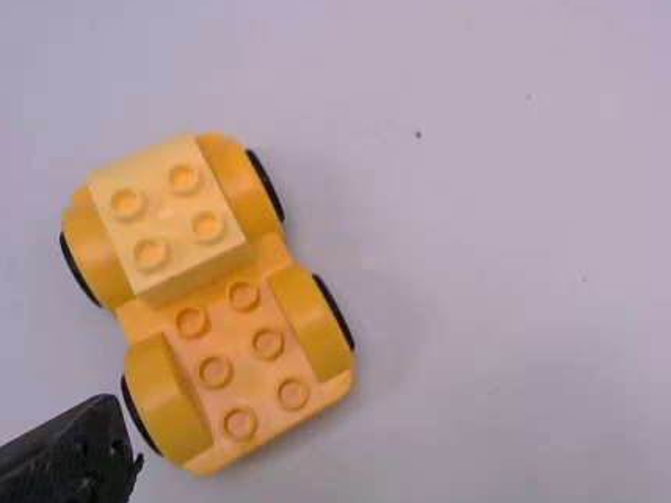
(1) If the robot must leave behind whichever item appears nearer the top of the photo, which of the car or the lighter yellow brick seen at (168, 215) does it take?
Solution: The car
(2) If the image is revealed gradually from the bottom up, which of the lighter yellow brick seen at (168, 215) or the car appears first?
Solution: The car
